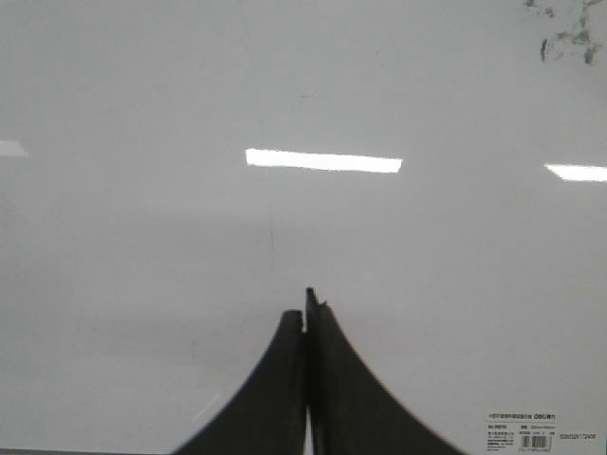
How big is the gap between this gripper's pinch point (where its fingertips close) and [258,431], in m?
0.051

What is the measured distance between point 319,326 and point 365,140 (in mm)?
229

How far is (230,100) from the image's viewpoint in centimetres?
30.9

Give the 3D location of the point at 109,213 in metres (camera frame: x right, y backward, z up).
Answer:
(-0.126, -0.311, 0.002)

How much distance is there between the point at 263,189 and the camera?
12.32 inches

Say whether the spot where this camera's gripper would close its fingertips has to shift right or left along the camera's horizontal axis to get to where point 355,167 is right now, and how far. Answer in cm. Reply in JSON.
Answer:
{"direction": "right", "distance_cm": 3.4}

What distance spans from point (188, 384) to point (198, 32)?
0.235 meters

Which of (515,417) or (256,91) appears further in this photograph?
(515,417)

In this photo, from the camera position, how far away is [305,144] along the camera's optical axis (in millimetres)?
312

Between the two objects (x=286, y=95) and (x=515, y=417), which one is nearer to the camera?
(x=286, y=95)

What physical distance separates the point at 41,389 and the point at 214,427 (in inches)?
12.24

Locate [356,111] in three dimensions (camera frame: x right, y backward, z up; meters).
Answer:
(0.037, -0.312, 0.070)

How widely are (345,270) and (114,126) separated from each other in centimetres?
18.1

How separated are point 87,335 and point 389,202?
22.2cm

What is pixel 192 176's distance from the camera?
1.020 ft

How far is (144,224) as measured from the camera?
31.2 centimetres

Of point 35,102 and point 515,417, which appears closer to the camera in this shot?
point 35,102

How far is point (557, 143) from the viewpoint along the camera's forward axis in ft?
1.045

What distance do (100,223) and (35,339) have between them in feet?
0.296

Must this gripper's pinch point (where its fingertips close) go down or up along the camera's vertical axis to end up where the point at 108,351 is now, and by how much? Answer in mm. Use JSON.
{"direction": "down", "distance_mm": 59}

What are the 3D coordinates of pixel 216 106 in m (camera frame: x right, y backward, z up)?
(-0.055, -0.309, 0.073)

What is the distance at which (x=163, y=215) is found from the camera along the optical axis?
31.2 centimetres

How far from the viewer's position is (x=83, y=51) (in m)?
0.304

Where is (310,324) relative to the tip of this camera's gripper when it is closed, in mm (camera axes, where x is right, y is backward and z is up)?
(-1, 13, 8)

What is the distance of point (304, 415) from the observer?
85mm
